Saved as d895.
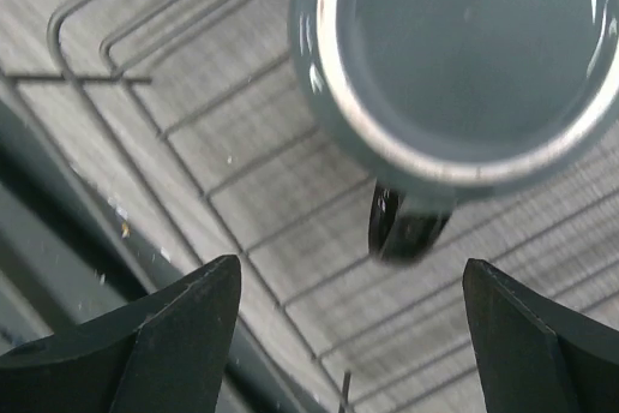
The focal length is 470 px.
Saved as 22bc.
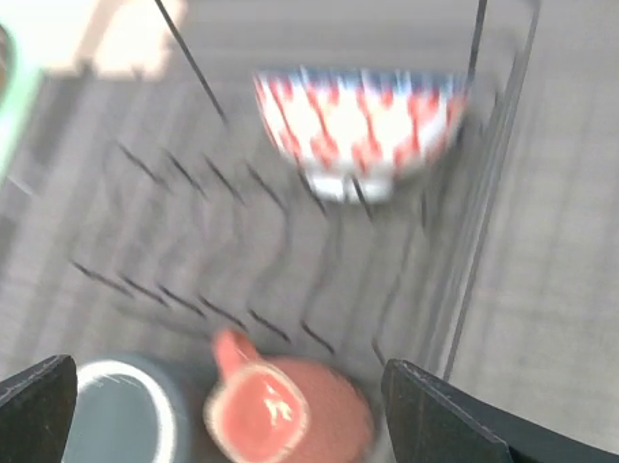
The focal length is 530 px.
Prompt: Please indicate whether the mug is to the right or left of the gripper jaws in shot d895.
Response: right

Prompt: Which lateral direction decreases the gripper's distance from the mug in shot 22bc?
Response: left

